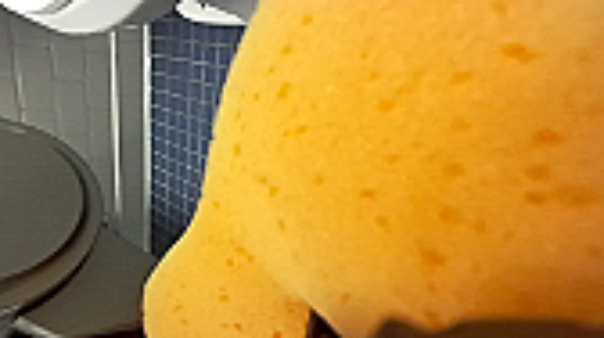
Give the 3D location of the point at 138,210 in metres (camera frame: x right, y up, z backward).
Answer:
(-0.550, -0.137, -1.111)

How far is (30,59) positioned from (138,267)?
2.752 ft

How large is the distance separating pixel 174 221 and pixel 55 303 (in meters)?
0.906

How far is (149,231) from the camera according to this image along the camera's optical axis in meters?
1.170

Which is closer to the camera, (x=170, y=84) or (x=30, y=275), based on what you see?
(x=30, y=275)

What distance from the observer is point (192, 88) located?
86.6 cm

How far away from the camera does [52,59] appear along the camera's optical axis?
80.3 centimetres

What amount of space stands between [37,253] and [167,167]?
88.0 centimetres

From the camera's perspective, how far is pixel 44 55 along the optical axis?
0.788 metres

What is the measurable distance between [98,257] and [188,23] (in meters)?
0.774

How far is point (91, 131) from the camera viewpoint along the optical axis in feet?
3.031

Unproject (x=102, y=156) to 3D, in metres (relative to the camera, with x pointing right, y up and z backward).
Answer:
(-0.591, 0.048, -0.968)

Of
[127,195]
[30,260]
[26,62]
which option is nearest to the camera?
[30,260]

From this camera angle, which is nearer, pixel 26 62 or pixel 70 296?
pixel 70 296

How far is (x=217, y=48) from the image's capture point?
2.578ft

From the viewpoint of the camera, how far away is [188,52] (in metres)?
0.848

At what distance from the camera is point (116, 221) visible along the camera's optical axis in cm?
106.5
